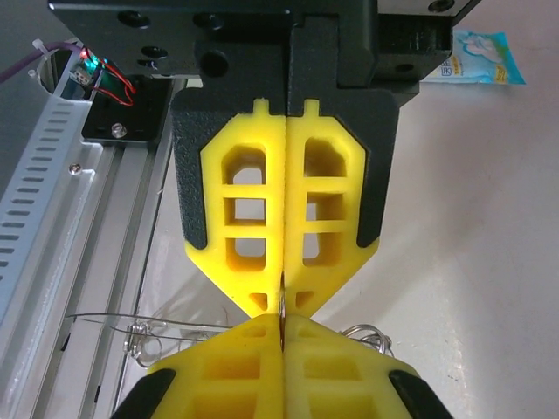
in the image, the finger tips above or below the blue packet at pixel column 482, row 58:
below
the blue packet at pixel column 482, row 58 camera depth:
371 mm
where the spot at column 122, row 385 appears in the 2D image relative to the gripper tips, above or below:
below
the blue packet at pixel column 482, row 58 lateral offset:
219 mm to the right
